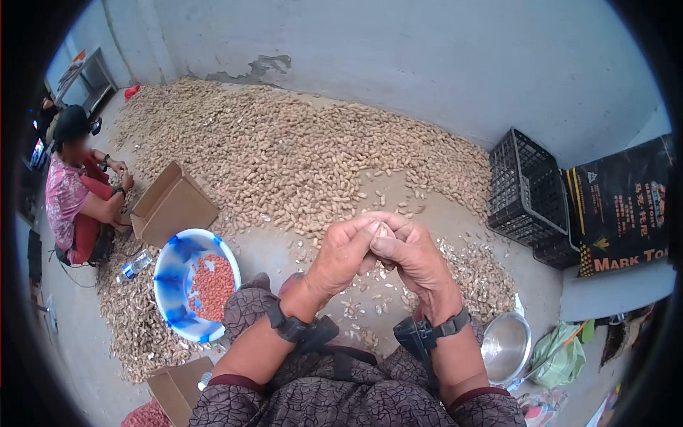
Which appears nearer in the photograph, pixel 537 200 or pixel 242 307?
pixel 242 307

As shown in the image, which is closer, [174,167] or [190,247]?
[174,167]

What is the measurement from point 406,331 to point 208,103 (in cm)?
124.6

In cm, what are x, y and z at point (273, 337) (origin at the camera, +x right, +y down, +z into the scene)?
(-9.5, 15.4, 22.9)

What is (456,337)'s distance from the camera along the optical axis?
23.4 centimetres

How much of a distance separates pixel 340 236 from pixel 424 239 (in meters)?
0.10

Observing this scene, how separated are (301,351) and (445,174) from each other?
844 mm

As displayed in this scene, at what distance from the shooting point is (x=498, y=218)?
741mm

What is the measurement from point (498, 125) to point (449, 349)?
3.132 feet

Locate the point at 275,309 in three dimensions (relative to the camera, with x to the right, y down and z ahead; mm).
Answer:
(-89, 114, 235)

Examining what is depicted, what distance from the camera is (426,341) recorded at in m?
0.23

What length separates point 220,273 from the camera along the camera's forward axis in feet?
2.10

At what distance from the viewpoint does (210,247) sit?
64.1 cm

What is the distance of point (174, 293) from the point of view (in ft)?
1.89

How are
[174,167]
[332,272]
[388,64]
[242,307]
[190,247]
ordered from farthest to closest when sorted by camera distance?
[388,64] > [190,247] > [174,167] > [242,307] > [332,272]

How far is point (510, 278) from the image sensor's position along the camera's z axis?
69.8cm

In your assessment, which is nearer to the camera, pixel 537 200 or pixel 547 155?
pixel 547 155

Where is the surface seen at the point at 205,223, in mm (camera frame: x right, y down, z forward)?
(-526, 35, 673)

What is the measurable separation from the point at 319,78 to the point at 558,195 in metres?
1.22

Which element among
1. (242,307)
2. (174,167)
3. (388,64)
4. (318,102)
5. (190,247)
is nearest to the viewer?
(242,307)

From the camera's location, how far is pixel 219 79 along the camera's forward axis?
99.3 cm

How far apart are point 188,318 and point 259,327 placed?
0.58m

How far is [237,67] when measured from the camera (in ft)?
2.95
